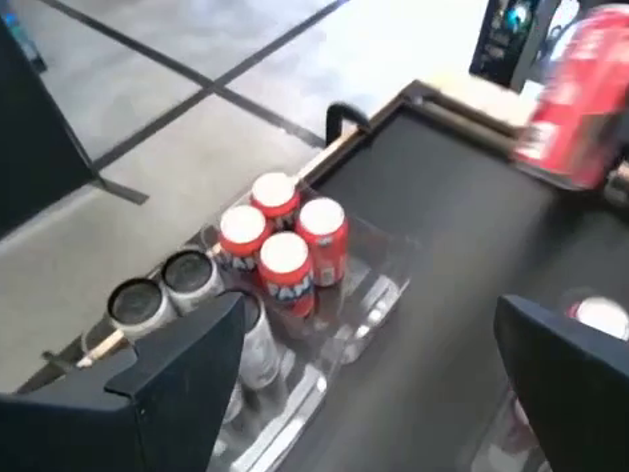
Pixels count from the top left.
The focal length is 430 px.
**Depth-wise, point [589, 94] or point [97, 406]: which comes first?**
point [97, 406]

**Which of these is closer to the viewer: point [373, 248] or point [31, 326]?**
point [373, 248]

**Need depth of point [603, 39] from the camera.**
~12 inches

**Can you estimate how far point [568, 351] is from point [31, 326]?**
~71 inches

